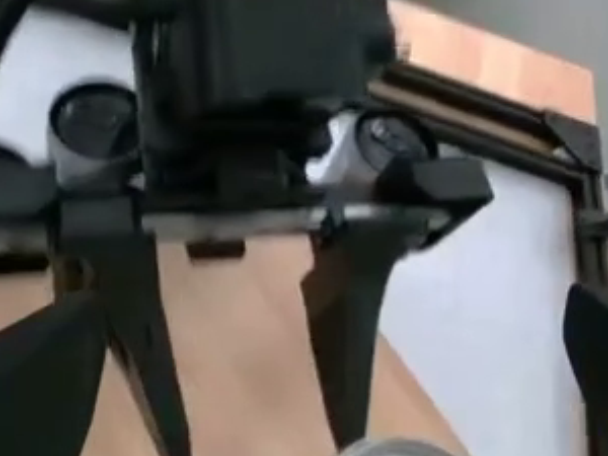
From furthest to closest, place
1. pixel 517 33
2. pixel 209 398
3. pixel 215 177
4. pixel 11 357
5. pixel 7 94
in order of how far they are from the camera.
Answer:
pixel 517 33 > pixel 7 94 > pixel 209 398 > pixel 215 177 > pixel 11 357

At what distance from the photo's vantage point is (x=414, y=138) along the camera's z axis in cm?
40.2

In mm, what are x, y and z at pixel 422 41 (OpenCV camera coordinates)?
(122, -194, 691)

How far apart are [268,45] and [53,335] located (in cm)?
10.0

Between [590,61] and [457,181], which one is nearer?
[457,181]

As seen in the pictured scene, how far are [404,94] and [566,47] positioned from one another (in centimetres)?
184.4

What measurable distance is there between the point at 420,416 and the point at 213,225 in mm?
156

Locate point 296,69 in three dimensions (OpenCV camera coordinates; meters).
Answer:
(-0.002, -0.040, 0.166)

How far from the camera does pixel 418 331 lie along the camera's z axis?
1.685 feet

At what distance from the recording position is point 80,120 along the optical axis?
1.116ft

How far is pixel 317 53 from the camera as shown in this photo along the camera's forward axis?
0.553 feet

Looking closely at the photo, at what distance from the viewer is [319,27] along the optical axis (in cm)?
17.0

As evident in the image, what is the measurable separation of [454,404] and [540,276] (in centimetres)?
15.2

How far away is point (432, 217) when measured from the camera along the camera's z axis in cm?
23.5

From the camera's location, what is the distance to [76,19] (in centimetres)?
57.8

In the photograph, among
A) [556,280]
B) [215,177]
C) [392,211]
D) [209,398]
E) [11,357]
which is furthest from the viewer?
[556,280]

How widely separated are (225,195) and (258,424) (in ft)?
0.419

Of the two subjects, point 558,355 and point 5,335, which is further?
point 558,355

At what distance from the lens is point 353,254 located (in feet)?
0.707

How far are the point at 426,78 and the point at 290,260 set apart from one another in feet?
1.211

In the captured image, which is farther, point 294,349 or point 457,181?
point 294,349

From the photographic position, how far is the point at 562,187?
2.105ft

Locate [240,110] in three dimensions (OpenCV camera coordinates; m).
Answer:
(-0.017, -0.030, 0.171)
